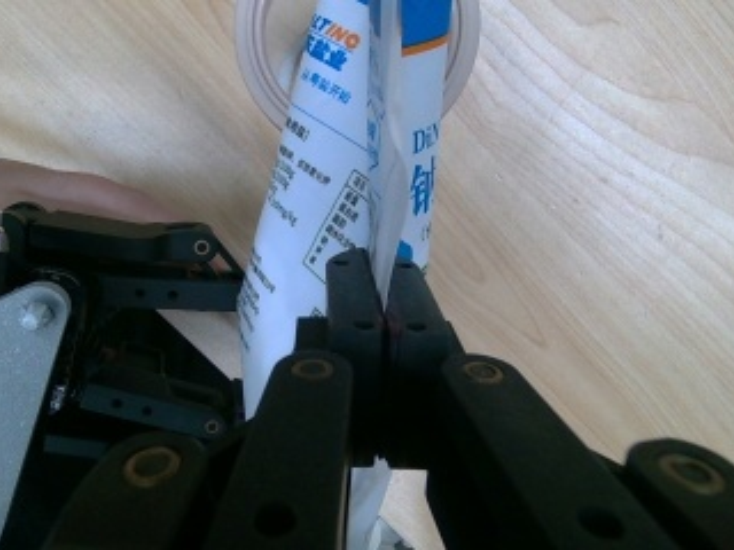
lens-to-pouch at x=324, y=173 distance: 5.3 inches.
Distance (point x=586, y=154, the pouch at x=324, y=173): 7.0 inches.
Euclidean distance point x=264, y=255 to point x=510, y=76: 6.8 inches.
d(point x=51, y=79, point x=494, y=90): 9.0 inches.
